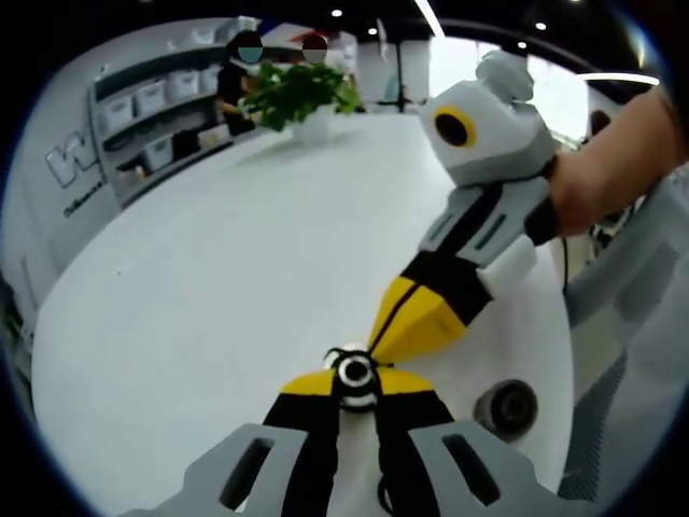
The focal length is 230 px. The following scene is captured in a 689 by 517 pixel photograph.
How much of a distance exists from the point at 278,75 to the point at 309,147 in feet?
0.884

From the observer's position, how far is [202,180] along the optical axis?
53.2cm

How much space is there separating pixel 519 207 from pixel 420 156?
46.4 cm

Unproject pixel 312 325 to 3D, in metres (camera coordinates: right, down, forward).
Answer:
(-0.031, 0.046, 0.170)

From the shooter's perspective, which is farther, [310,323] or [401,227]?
[401,227]

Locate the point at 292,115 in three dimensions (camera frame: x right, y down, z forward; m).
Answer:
(-0.178, -0.442, 0.557)

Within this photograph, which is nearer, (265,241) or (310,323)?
(310,323)

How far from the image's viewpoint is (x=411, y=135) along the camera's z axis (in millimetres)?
707

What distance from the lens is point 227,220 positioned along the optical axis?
0.314m

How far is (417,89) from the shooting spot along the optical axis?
371.7cm

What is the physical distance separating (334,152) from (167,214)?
17.37 inches

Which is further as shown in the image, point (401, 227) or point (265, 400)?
point (401, 227)

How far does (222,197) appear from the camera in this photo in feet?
1.290

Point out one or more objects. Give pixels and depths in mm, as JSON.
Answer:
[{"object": "held wheel", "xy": [354, 372], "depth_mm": 121}]

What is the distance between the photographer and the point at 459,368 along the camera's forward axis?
5.27 inches

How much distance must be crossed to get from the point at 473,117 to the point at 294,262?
198 millimetres

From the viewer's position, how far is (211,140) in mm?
1693

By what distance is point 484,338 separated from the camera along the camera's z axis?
5.81 inches
